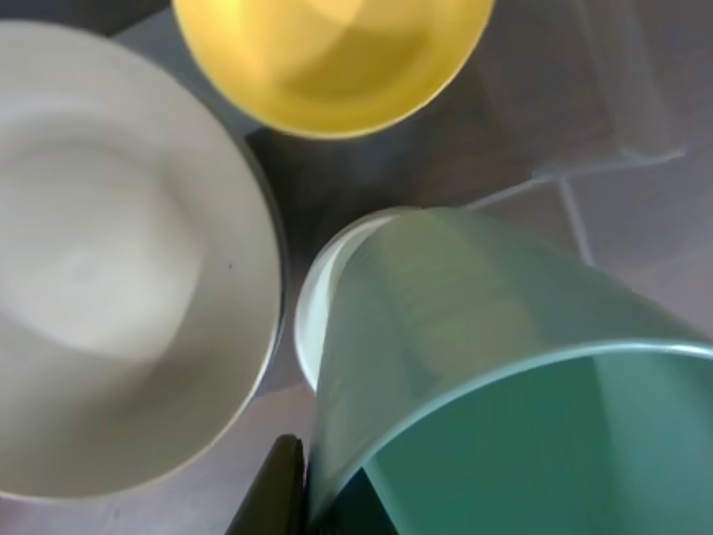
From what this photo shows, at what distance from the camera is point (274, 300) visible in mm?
224

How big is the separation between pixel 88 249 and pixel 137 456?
104 mm

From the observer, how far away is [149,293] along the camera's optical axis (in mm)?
263

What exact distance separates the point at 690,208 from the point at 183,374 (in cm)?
27.1

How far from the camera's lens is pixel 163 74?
200 mm

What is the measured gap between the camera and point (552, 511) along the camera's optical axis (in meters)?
0.125

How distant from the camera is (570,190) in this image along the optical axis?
0.920ft

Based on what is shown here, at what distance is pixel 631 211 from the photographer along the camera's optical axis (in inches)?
11.14

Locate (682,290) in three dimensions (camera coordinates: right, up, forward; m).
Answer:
(0.171, -0.012, 0.292)

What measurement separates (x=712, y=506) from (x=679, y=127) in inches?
8.85

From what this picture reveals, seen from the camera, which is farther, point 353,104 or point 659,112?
point 659,112

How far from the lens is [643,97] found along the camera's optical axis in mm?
272

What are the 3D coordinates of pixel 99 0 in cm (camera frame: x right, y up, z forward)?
(-12.8, 13.2, 25.6)

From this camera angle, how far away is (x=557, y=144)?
27.6 cm

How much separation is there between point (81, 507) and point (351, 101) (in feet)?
0.966

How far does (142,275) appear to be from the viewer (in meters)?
0.262

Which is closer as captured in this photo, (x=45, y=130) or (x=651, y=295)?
(x=45, y=130)

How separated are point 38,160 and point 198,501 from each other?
0.216m

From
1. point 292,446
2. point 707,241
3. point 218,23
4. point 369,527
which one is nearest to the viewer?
point 369,527

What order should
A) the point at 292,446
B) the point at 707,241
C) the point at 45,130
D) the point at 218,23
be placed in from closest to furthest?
the point at 292,446 → the point at 218,23 → the point at 45,130 → the point at 707,241

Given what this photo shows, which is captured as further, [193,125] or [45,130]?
[45,130]

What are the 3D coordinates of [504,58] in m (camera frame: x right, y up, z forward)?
(0.072, 0.102, 0.267)

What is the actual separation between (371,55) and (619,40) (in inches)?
4.90
